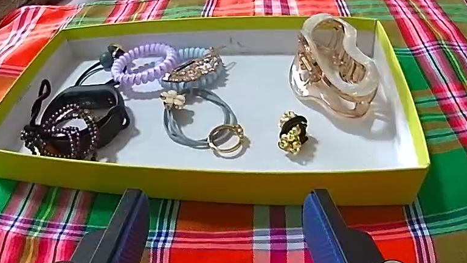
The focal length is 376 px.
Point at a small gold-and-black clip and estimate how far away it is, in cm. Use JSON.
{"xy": [291, 134], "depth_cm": 21.5}
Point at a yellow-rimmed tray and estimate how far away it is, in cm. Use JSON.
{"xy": [201, 179], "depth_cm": 18.6}
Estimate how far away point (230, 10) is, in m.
0.360
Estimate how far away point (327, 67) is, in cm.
22.9
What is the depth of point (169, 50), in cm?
29.2
